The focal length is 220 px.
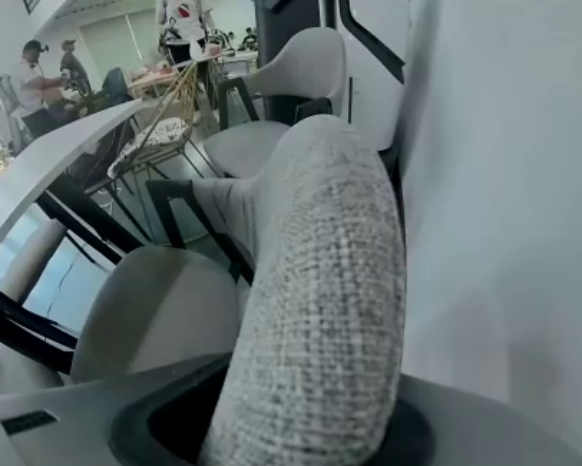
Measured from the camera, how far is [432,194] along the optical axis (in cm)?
69.5

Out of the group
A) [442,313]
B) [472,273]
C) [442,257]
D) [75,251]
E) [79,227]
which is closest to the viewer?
[472,273]

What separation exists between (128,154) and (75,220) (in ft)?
1.129

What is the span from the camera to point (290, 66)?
2.540 ft

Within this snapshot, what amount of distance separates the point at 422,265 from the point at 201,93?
96.49 inches

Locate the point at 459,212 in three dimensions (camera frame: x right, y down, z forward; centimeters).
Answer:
(44.1, -5.9, 49.8)

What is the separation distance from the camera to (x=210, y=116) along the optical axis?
7.143 feet

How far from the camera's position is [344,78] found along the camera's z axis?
2.009 ft

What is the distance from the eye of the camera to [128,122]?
0.843 metres

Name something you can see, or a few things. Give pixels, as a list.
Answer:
- chair (323,264)

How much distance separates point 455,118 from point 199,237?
3.870ft

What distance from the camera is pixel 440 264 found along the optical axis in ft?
1.787

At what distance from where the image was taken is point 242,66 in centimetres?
249.0

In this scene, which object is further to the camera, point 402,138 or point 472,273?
point 402,138

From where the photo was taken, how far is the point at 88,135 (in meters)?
0.261

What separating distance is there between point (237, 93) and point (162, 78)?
3.412 meters

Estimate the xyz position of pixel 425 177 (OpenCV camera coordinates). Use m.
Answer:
(0.526, -0.224, 0.783)

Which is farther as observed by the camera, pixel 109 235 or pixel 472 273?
pixel 109 235
